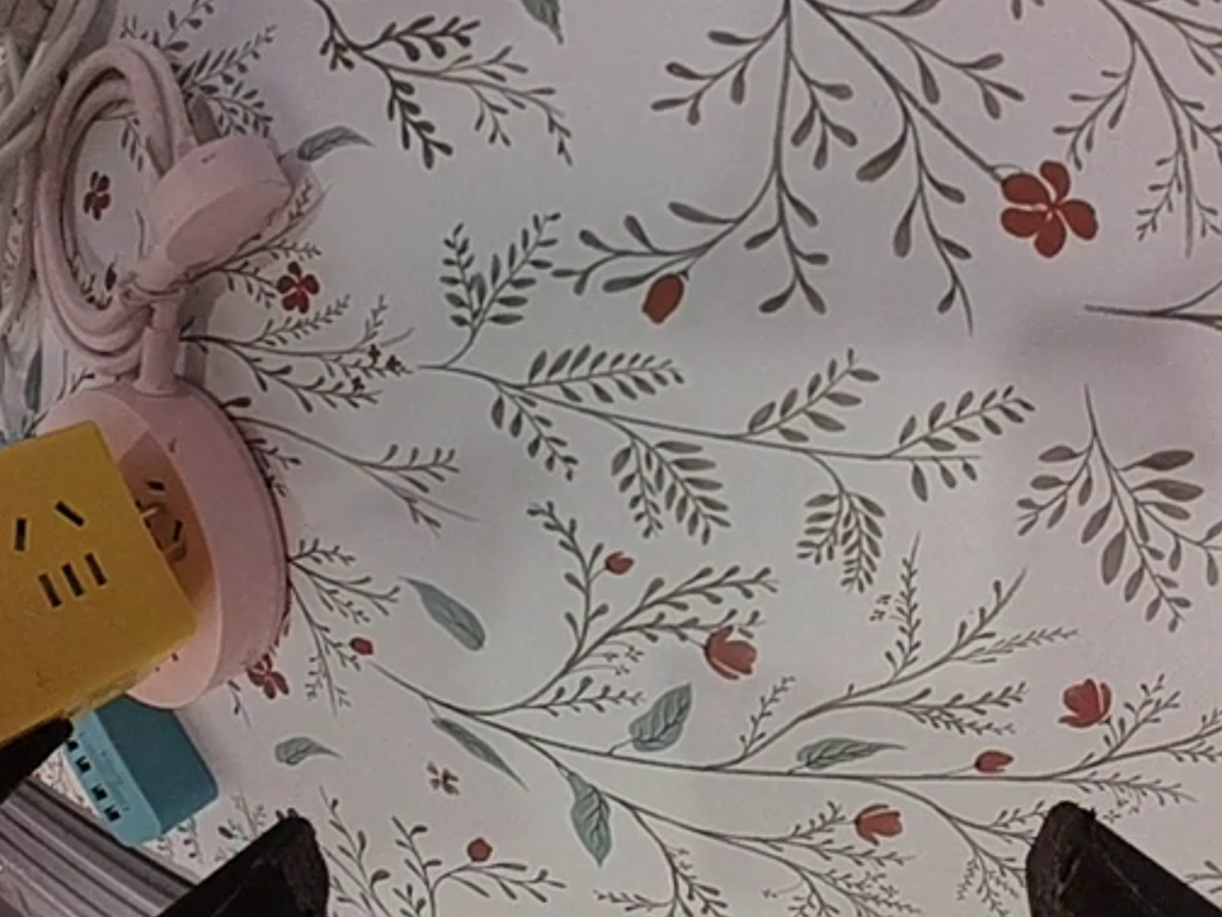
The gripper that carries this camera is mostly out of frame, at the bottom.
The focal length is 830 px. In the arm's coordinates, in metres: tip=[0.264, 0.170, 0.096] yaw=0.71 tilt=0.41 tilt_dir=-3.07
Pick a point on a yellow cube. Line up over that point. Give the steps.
Yellow cube: pixel (23, 571)
Where the gripper would land: (807, 611)
Offset right in the image ≈ -0.147 m
Offset up in the image ≈ 0.019 m
Image right, in the arm's axes = (cos(yaw), sin(yaw)) = (cos(0.71), sin(0.71)) = (0.758, 0.652)
Image up, in the arm's axes = (-sin(yaw), cos(yaw)) = (-0.652, 0.758)
Move = offset right × image right + offset up × image up = -0.147 × (0.758, 0.652) + 0.019 × (-0.652, 0.758) = (-0.124, -0.081) m
Goal = tip + move = (0.264, 0.170) + (-0.124, -0.081) = (0.140, 0.089) m
Length of the move = √((-0.124)² + (-0.081)²) = 0.148 m
Lined up already (within 0.02 m)? 0.148 ≥ 0.02, so no
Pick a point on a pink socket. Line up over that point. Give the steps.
Pink socket: pixel (207, 549)
Where the gripper would land: (807, 611)
Offset right in the image ≈ -0.149 m
Offset up in the image ≈ 0.008 m
Image right, in the arm's axes = (cos(yaw), sin(yaw)) = (cos(0.71), sin(0.71)) = (0.758, 0.652)
Image up, in the arm's axes = (-sin(yaw), cos(yaw)) = (-0.652, 0.758)
Move = offset right × image right + offset up × image up = -0.149 × (0.758, 0.652) + 0.008 × (-0.652, 0.758) = (-0.118, -0.091) m
Goal = tip + move = (0.264, 0.170) + (-0.118, -0.091) = (0.146, 0.079) m
Length of the move = √((-0.118)² + (-0.091)²) = 0.149 m
Lined up already (within 0.02 m)? 0.149 ≥ 0.02, so no
